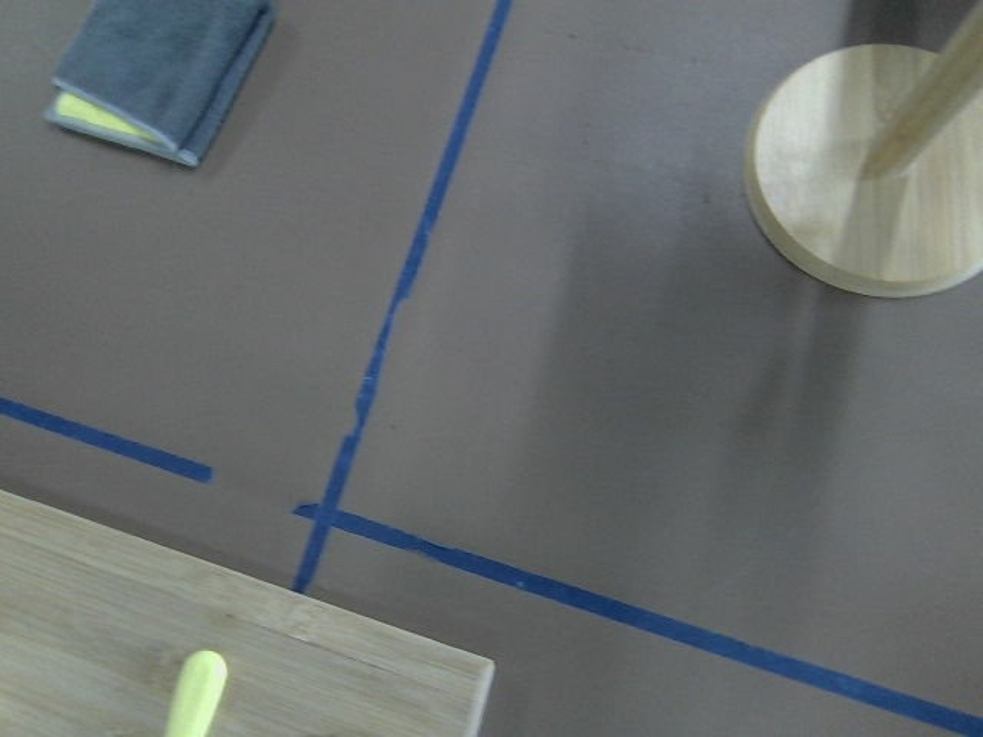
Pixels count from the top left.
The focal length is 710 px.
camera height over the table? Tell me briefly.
The lens's height over the table is 38.9 centimeters.
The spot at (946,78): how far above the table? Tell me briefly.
Relative to the table, the height of the spot at (946,78) is 9.0 centimeters.
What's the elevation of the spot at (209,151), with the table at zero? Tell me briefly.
Measured up from the table, the spot at (209,151) is at 0.0 centimeters.
